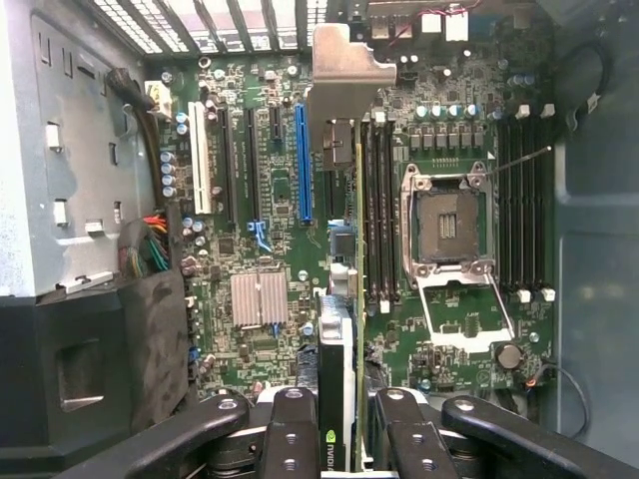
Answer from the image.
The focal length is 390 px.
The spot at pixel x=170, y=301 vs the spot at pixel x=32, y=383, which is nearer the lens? the spot at pixel x=32, y=383
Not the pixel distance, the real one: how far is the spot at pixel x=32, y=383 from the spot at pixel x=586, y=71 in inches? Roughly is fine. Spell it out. fifteen inches
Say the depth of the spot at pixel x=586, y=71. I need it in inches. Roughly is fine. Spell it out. eleven inches
